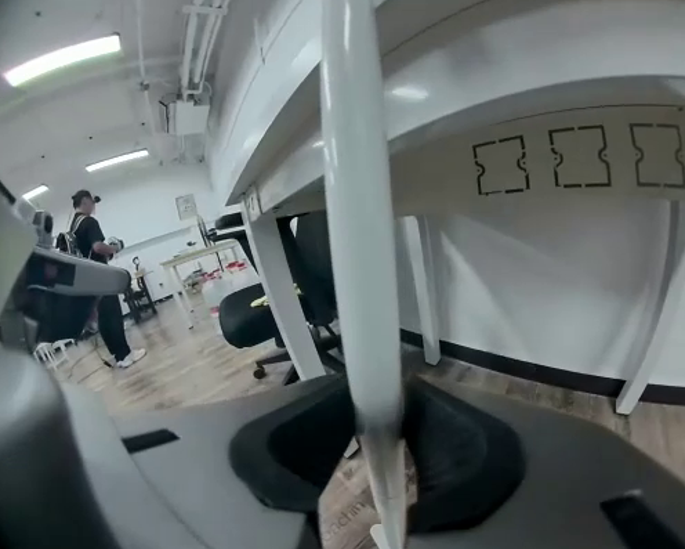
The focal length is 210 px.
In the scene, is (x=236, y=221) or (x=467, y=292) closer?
(x=467, y=292)

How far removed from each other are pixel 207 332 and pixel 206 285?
464 millimetres

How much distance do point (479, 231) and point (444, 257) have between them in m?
0.169

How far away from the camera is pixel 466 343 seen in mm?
738

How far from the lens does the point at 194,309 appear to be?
9.725 feet

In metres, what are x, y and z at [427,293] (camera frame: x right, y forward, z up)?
(0.311, 0.727, -0.072)

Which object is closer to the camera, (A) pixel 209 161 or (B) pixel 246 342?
(B) pixel 246 342

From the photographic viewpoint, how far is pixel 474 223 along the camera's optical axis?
1.897ft

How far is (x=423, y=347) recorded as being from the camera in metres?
0.908

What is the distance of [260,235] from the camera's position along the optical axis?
38.2 centimetres

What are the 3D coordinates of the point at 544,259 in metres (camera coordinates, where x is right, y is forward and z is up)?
(0.569, 0.431, 0.046)

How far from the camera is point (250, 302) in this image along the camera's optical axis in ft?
2.460

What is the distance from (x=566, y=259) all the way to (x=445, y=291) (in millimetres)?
439

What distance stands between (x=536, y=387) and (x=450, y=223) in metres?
0.675

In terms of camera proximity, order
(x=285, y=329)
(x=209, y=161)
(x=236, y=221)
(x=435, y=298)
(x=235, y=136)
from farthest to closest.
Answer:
(x=209, y=161)
(x=235, y=136)
(x=236, y=221)
(x=435, y=298)
(x=285, y=329)

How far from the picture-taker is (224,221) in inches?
33.87

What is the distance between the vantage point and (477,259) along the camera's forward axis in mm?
608
